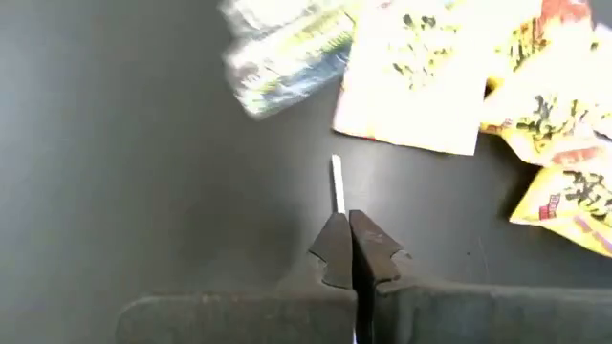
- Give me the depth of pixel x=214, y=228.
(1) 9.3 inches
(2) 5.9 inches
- 2
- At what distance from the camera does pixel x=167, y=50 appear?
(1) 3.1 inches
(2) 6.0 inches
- 2
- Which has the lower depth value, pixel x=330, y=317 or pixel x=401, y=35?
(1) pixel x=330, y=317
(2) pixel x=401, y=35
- 1
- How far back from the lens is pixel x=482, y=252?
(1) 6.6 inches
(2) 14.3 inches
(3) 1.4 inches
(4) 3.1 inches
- 1
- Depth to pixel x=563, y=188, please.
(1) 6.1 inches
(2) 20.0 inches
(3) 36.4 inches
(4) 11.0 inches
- 1
